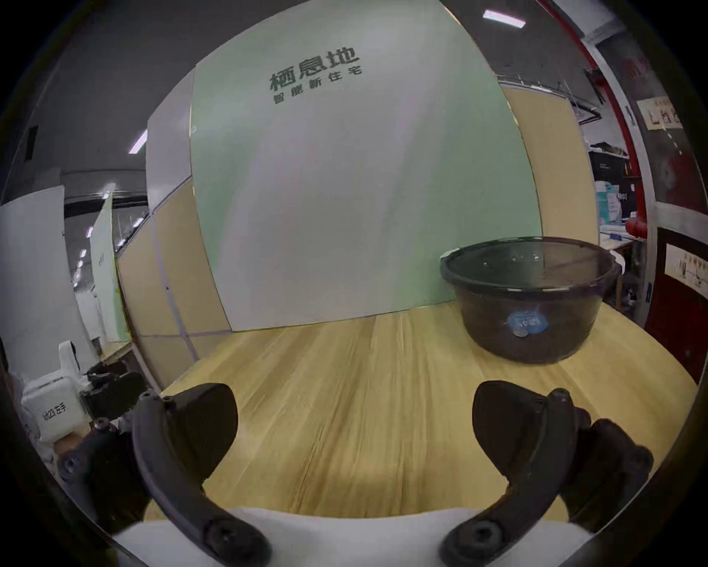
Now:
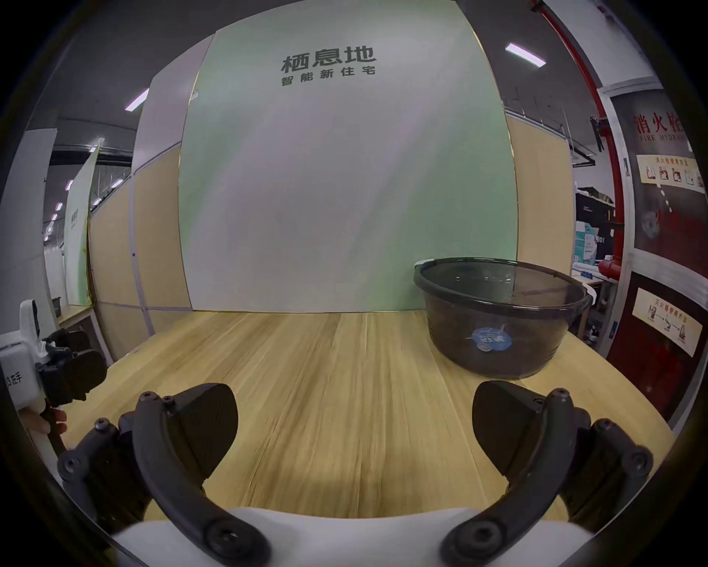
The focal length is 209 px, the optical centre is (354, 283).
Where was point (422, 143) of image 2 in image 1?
[425, 132]
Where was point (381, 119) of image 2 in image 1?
[379, 116]
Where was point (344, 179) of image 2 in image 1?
[356, 183]
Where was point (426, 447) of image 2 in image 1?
[465, 440]
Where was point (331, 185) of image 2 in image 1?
[345, 192]
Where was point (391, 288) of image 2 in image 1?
[421, 283]
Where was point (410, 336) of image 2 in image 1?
[446, 329]
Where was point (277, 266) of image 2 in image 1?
[308, 279]
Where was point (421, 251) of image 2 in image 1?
[446, 240]
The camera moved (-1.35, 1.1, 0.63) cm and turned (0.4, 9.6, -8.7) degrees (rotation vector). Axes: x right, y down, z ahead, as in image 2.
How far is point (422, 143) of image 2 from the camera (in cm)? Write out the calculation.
Same point in image 1: (425, 132)
Lens distortion: too large to triangulate
Estimated depth: about 46.8 cm
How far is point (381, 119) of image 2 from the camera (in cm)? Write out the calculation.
Same point in image 1: (379, 116)
Lens distortion: too large to triangulate
Estimated depth: about 45.8 cm
